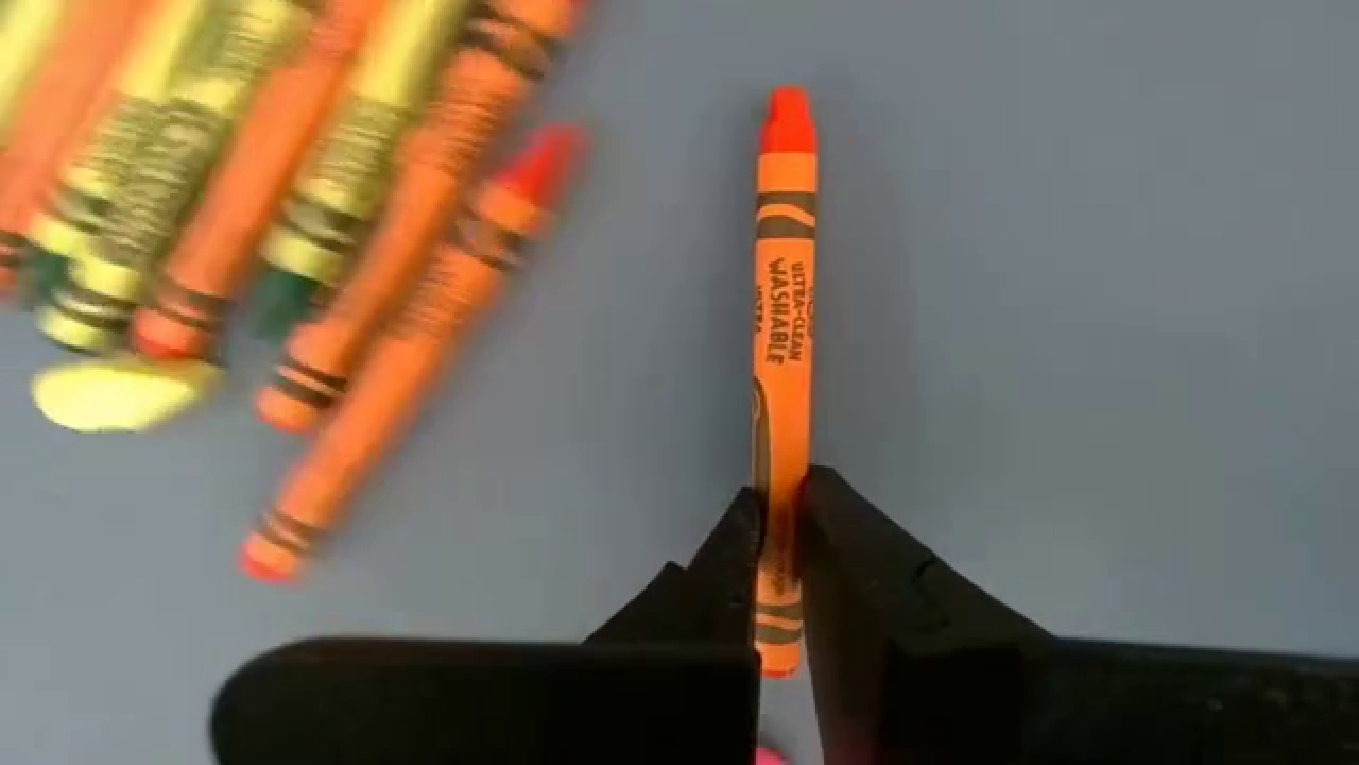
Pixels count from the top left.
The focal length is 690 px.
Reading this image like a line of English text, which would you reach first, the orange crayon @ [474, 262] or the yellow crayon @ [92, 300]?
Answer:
the yellow crayon
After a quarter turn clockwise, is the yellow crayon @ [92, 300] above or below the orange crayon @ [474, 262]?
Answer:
above
